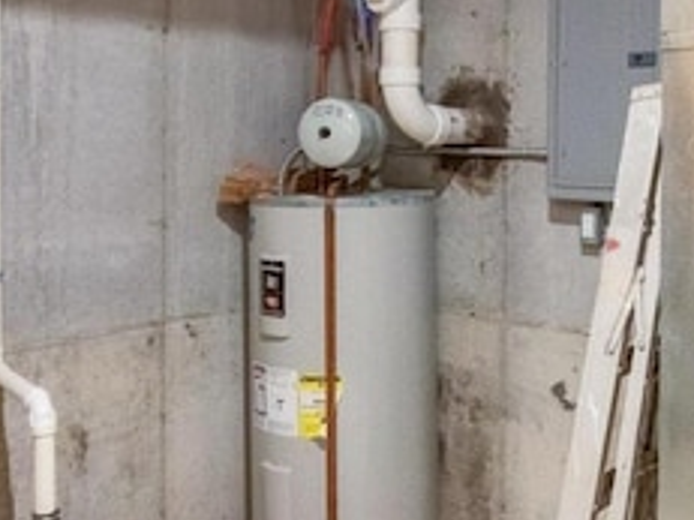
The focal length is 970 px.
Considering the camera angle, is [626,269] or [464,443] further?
[464,443]

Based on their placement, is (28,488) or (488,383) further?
(488,383)

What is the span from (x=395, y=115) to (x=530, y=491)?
1248mm

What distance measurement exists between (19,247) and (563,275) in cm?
160

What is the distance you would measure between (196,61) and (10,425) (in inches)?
48.0

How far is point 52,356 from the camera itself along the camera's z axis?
8.73ft

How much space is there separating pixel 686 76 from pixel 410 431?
1487mm

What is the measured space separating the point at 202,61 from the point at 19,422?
1219 millimetres

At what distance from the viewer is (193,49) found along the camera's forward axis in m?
2.97

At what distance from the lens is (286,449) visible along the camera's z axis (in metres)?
2.88

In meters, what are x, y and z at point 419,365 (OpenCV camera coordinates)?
(0.21, 0.31, 2.99)

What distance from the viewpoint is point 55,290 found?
8.71 feet

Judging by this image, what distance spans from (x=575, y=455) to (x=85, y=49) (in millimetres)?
1677

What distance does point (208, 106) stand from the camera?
3.03 metres

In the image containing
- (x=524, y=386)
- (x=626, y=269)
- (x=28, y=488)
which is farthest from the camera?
(x=524, y=386)

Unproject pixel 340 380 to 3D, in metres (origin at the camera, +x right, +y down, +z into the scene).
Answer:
(-0.02, 0.34, 2.83)

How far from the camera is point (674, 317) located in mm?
1903

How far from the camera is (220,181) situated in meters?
3.10

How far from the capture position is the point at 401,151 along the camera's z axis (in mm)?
3312

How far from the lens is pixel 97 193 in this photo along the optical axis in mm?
2739

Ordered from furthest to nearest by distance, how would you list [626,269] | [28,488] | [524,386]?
[524,386] > [28,488] > [626,269]

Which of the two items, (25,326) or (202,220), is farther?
(202,220)

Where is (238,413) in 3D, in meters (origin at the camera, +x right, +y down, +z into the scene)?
(-0.37, 0.51, 3.25)
